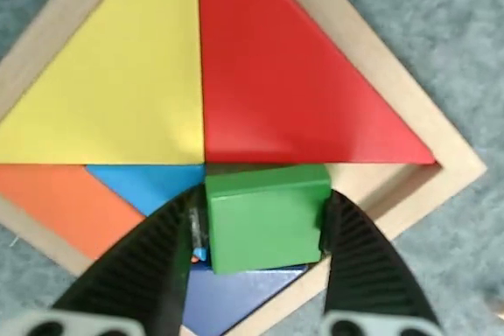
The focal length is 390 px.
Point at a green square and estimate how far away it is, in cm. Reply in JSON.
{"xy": [266, 211], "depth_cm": 11.0}
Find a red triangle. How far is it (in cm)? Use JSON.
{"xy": [285, 99], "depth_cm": 10.9}
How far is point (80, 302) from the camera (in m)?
0.079
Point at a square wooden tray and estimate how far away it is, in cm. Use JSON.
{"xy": [396, 195], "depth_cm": 12.5}
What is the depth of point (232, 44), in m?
0.104
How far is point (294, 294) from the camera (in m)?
0.135
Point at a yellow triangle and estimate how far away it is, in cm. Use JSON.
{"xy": [116, 99], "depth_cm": 10.9}
